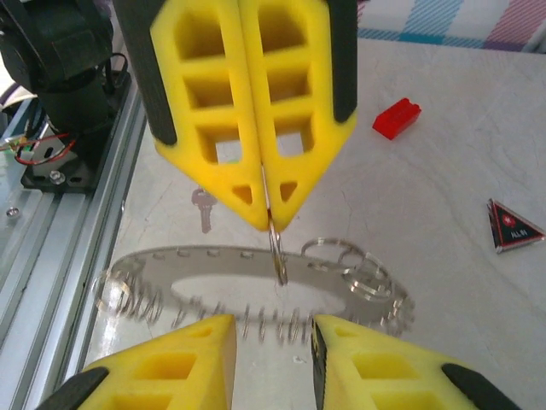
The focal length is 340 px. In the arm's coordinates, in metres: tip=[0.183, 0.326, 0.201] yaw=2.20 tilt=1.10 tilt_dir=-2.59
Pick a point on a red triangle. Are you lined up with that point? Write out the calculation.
Red triangle: at (512, 225)
Going straight down, the gripper lands at: (235, 408)
Error right in the image ≈ 0.288 m
Error up in the image ≈ 0.171 m
Image right, in the arm's axes = (cos(yaw), sin(yaw)) = (cos(2.20), sin(2.20)) = (-0.589, 0.808)
Image up, in the arm's axes = (-sin(yaw), cos(yaw)) = (-0.808, -0.589)
Move = error right · image right + error up · image up = 0.288 · (-0.589, 0.808) + 0.171 · (-0.808, -0.589) = (-0.308, 0.132) m
Target = tip + move = (0.183, 0.326) + (-0.308, 0.132) = (-0.125, 0.458) m
Length of the move = √((-0.308)² + 0.132²) = 0.335 m
Lined up (within 0.02 m)? 0.335 ≥ 0.02, so no
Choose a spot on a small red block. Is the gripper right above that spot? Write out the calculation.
Small red block: at (397, 118)
Going straight down, the gripper lands at: (235, 408)
Error right in the image ≈ 0.186 m
Error up in the image ≈ 0.320 m
Image right, in the arm's axes = (cos(yaw), sin(yaw)) = (cos(2.20), sin(2.20)) = (-0.589, 0.808)
Image up, in the arm's axes = (-sin(yaw), cos(yaw)) = (-0.808, -0.589)
Move = error right · image right + error up · image up = 0.186 · (-0.589, 0.808) + 0.320 · (-0.808, -0.589) = (-0.368, -0.038) m
Target = tip + move = (0.183, 0.326) + (-0.368, -0.038) = (-0.185, 0.288) m
Length of the move = √((-0.368)² + (-0.038)²) = 0.370 m
Lined up (within 0.02 m)? 0.370 ≥ 0.02, so no
